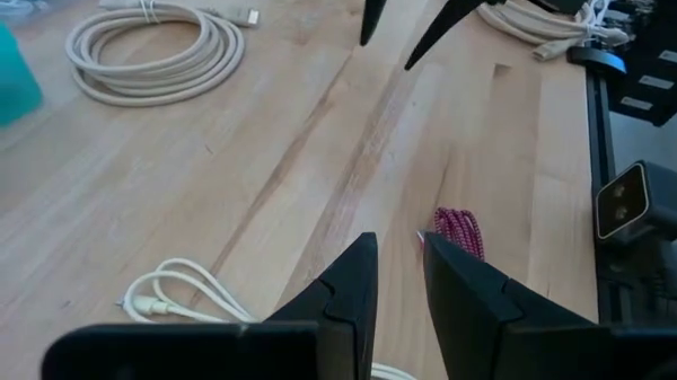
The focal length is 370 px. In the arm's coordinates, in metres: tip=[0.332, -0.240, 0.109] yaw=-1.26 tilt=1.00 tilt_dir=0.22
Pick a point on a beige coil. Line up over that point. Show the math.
Beige coil: at (152, 47)
Going straight down, the gripper lands at: (353, 342)
Gap right in the picture ≈ -0.200 m
Gap up in the picture ≈ 0.262 m
Picture right, in the arm's axes = (cos(yaw), sin(yaw)) = (cos(-1.26), sin(-1.26)) = (0.306, -0.952)
Picture up, in the arm's axes = (-sin(yaw), cos(yaw)) = (0.952, 0.306)
Move = gap right × picture right + gap up × picture up = -0.200 × (0.306, -0.952) + 0.262 × (0.952, 0.306) = (0.188, 0.271) m
New position = tip + move = (0.332, -0.240) + (0.188, 0.271) = (0.520, 0.031) m
Length of the move = √(0.188² + 0.271²) = 0.330 m
Lined up to begin with (within 0.02 m)? 0.330 ≥ 0.02, so no
